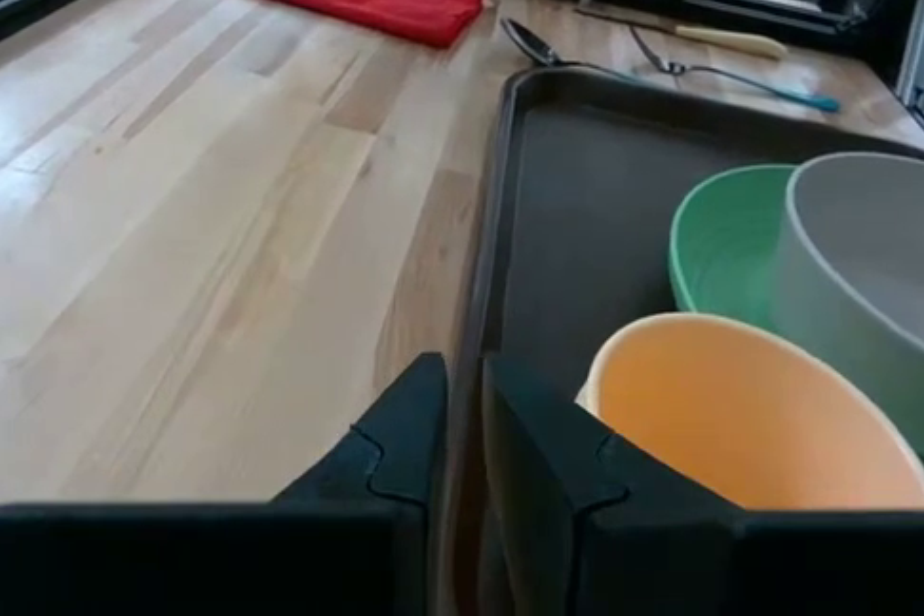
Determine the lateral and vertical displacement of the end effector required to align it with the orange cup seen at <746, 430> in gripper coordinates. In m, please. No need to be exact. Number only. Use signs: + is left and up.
-0.09, -0.05

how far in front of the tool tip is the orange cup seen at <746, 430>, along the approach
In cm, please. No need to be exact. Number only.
6

